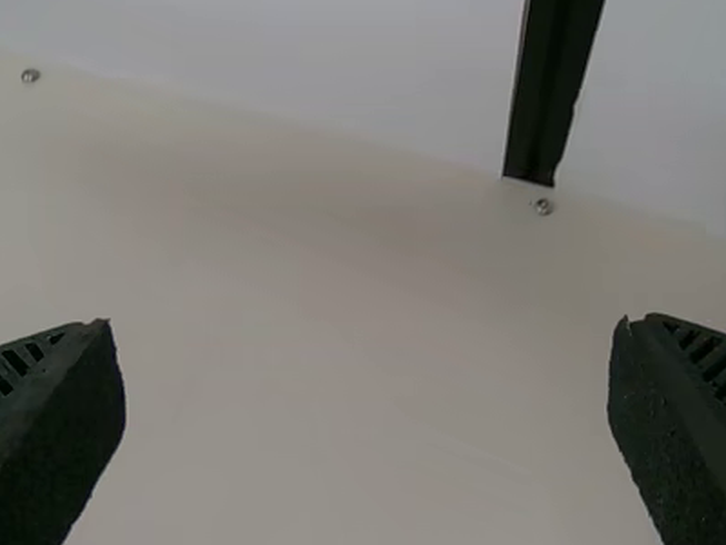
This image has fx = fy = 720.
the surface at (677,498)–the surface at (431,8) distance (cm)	38.6
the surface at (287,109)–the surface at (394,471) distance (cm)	28.9
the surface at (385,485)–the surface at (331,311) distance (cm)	12.4
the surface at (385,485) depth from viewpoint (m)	0.433
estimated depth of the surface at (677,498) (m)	0.085
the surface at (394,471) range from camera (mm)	437
